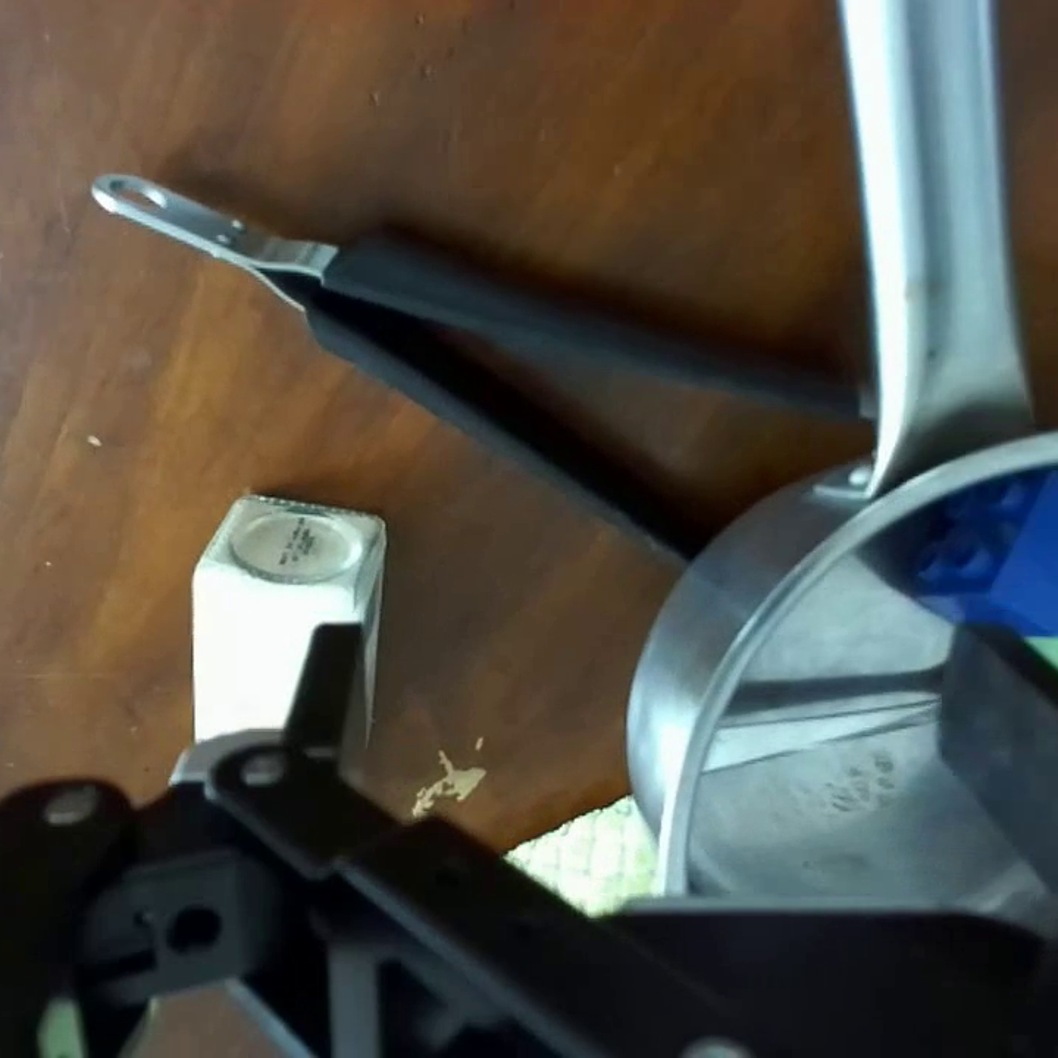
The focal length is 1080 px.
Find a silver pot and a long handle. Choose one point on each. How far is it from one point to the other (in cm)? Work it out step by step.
Silver pot: pixel (842, 820), depth ≈ 27.8 cm
Long handle: pixel (922, 310), depth ≈ 19.1 cm
Gap in the image plane ≈ 11.5 cm
Depth gap = 27.8 - 19.1 = 8.7 cm
Distance = √(gap in the image plane² + depth gap²) = √(11.5² + 8.7²) = 14.4 cm
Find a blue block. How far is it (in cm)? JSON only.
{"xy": [1007, 567], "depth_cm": 23.3}
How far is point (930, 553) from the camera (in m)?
0.259
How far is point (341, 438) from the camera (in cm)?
27.8
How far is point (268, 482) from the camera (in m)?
0.288
